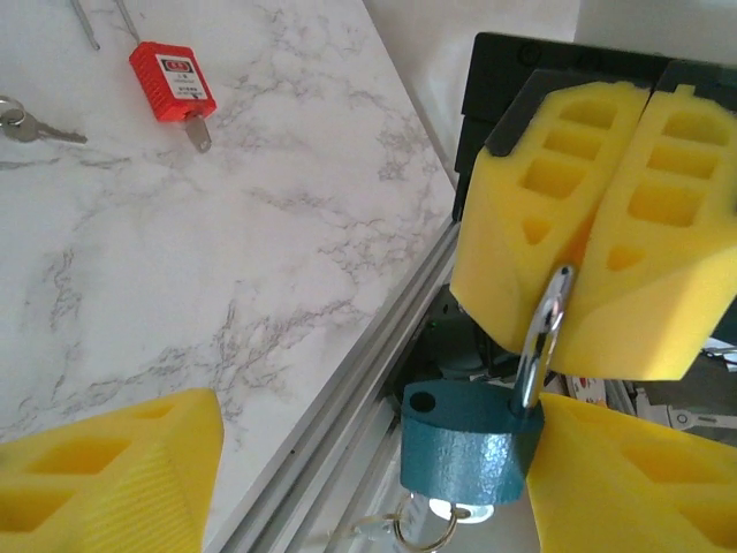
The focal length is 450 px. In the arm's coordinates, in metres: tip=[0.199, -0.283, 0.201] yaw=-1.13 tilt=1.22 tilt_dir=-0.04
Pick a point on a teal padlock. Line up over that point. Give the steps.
Teal padlock: pixel (466, 446)
Where the gripper would land: (371, 415)
Offset right in the picture ≈ -0.003 m
Offset up in the picture ≈ -0.008 m
Picture right, in the arm's axes = (cos(yaw), sin(yaw)) = (cos(-1.13), sin(-1.13)) = (0.427, -0.904)
Picture up, in the arm's axes = (-sin(yaw), cos(yaw)) = (0.904, 0.427)
Move = offset right * picture right + offset up * picture up = -0.003 * (0.427, -0.904) + (-0.008) * (0.904, 0.427) = (-0.009, -0.001) m
Target = tip + move = (0.199, -0.283) + (-0.009, -0.001) = (0.190, -0.284) m
Distance to move = sqrt((-0.009)^2 + (-0.001)^2) = 0.009 m
Lined up already (within 0.02 m)? 0.009 < 0.02, so yes
